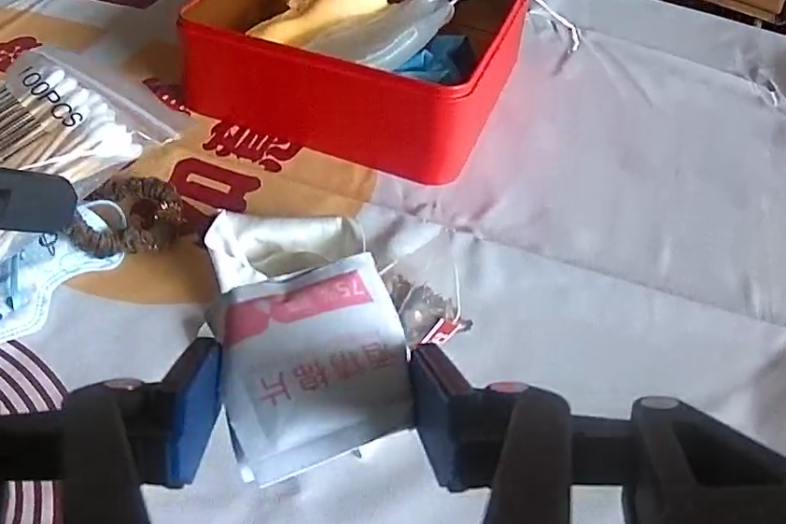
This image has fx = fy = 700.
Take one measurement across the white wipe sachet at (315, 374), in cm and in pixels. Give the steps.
Physical span ≈ 3.9 cm
Edge pixels: (287, 276), (338, 455)
Span in pixels = √((338 − 287)² + (455 − 276)²) = 186 px
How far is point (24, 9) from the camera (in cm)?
53.8
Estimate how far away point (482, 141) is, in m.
0.406
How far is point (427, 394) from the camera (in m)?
0.121
